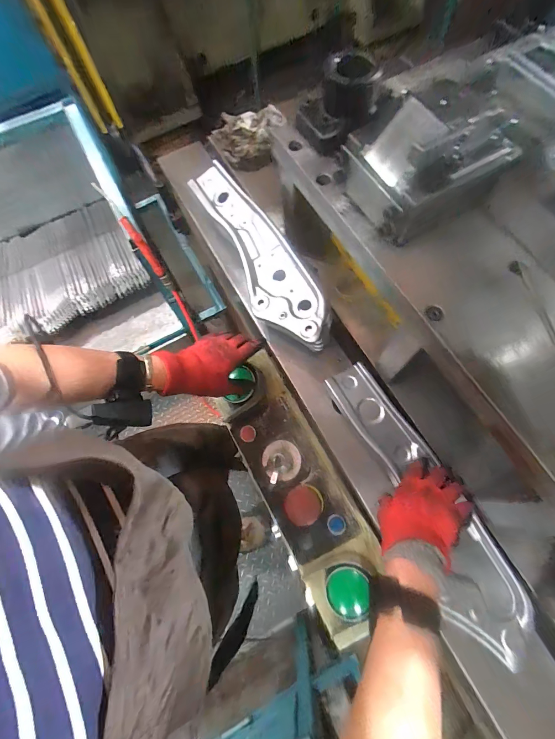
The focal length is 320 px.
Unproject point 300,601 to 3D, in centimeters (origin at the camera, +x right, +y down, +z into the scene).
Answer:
(8.2, 82.8, 114.4)

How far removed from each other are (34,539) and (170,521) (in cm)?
9.0

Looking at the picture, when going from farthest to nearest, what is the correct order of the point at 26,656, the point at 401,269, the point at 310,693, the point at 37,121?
1. the point at 37,121
2. the point at 310,693
3. the point at 401,269
4. the point at 26,656

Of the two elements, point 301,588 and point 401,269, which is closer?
point 401,269

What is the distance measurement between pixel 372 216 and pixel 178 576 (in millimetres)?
414

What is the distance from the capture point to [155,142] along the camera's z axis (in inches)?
86.54

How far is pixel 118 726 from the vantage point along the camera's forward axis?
162mm

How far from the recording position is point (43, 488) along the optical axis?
204mm

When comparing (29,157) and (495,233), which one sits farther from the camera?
(29,157)

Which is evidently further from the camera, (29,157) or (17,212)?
(17,212)

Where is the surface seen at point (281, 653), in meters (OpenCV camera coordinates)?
(0.014, 1.094, 1.237)

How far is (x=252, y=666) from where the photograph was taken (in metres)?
1.224

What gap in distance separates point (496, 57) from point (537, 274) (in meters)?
0.294

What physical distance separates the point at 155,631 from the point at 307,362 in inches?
17.81

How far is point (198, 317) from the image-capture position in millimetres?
1130

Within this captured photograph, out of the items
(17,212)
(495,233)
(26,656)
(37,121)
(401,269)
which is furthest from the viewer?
(17,212)

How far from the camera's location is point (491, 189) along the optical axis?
387 mm

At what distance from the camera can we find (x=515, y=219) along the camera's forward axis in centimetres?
39.1

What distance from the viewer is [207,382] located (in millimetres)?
464

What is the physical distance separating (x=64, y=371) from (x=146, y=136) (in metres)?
2.456

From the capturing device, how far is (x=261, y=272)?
57.7 centimetres

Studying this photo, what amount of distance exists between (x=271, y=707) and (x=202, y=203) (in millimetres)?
1191

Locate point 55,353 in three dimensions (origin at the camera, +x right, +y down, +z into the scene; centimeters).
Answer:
(-26.3, -1.9, 38.1)
